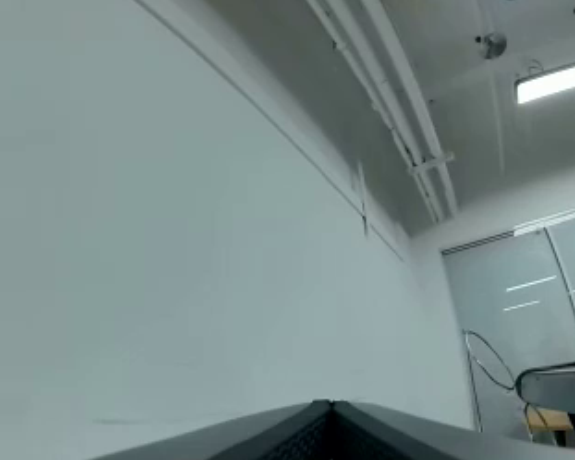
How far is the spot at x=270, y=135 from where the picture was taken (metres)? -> 1.095 meters
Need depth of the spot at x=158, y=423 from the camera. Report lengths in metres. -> 0.406 meters
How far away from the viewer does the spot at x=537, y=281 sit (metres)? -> 1.844 meters
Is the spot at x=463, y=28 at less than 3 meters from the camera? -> Yep
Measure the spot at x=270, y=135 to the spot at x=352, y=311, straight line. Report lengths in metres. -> 0.801 meters
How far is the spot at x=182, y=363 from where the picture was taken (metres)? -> 0.497 meters
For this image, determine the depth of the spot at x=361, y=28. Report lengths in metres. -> 1.259 meters
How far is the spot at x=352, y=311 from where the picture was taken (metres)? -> 1.145 meters
